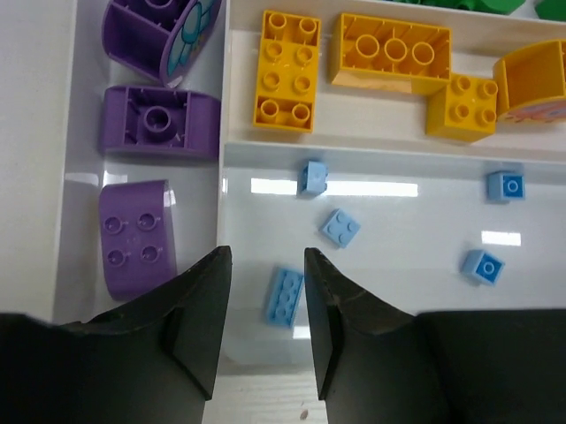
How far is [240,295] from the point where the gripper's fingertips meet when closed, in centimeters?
5.0

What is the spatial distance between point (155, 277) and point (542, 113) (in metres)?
0.229

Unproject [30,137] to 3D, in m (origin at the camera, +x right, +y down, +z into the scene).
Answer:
(-0.137, -0.043, 0.184)

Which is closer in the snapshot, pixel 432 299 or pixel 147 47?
pixel 147 47

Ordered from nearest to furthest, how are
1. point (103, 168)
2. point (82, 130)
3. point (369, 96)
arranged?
point (82, 130)
point (103, 168)
point (369, 96)

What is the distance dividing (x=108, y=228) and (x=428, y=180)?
178 mm

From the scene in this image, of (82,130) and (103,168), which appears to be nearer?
(82,130)

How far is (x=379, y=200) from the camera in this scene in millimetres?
202

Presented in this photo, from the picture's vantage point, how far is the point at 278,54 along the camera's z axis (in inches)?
7.00

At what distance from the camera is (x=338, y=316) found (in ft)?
0.253

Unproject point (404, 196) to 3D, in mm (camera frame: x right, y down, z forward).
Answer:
(71, -12, 204)

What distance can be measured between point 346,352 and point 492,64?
229 millimetres

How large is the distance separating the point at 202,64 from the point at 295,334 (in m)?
0.160

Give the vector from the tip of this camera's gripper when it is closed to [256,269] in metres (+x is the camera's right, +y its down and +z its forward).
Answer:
(-0.010, 0.013, 0.040)

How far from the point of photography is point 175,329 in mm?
75

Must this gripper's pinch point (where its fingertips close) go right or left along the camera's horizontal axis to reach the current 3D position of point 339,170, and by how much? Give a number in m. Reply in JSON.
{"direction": "right", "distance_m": 0.037}

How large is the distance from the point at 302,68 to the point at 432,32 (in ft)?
0.251

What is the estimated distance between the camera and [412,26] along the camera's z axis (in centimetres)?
18.6

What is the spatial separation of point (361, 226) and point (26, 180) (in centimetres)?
18.4

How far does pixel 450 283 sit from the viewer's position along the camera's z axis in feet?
0.670

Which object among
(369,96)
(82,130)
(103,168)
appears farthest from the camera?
(369,96)

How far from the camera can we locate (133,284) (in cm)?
16.5

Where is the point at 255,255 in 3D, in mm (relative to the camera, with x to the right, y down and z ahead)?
(-16, 21, 190)

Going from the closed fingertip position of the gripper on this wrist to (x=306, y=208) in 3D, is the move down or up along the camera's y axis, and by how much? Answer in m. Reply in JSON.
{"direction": "up", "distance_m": 0.021}

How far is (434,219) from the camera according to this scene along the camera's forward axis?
0.674 feet

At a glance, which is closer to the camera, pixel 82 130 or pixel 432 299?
pixel 82 130

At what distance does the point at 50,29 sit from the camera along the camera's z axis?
0.189m
